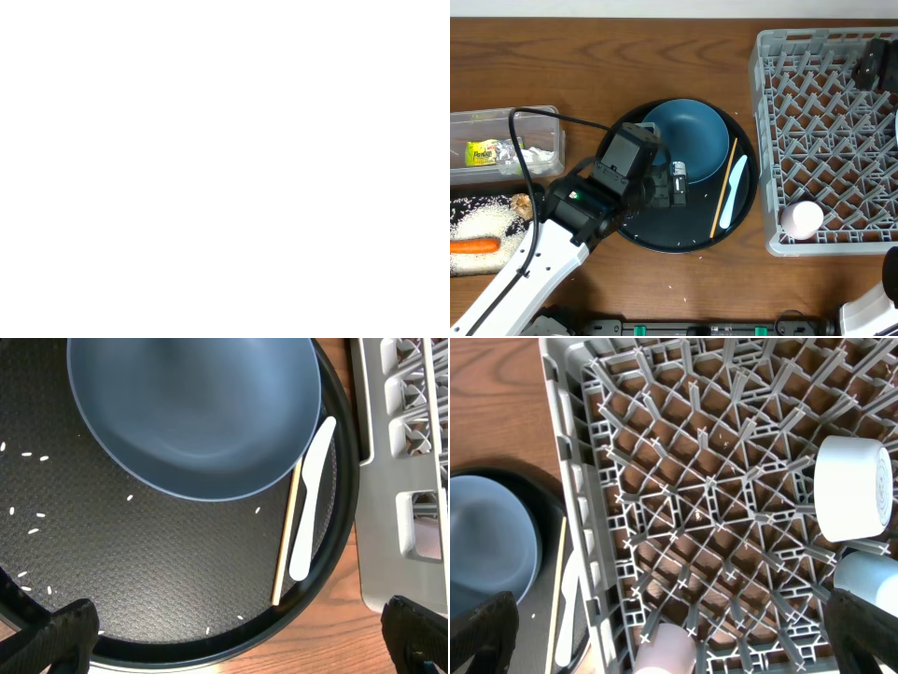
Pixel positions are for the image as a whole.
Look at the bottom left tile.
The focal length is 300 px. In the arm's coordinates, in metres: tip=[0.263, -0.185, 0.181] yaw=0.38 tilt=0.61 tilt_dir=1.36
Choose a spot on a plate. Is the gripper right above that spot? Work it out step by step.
Plate: pixel (192, 414)
Spot straight below the gripper: (164, 551)
Offset right in the picture ≈ 0.023 m
Offset up in the picture ≈ 0.125 m
Picture right, in the arm's axes = (cos(yaw), sin(yaw)) = (cos(0.38), sin(0.38)) = (0.929, 0.371)
Picture up, in the arm's axes = (-sin(yaw), cos(yaw)) = (-0.371, 0.929)
Move = offset right × picture right + offset up × picture up = 0.023 × (0.929, 0.371) + 0.125 × (-0.371, 0.929) = (-0.025, 0.125) m
Target = tip + move = (0.263, -0.185) + (-0.025, 0.125) = (0.238, -0.060) m
Length of the move = √((-0.025)² + 0.125²) = 0.127 m
Lined up (within 0.02 m)? 0.127 ≥ 0.02, so no
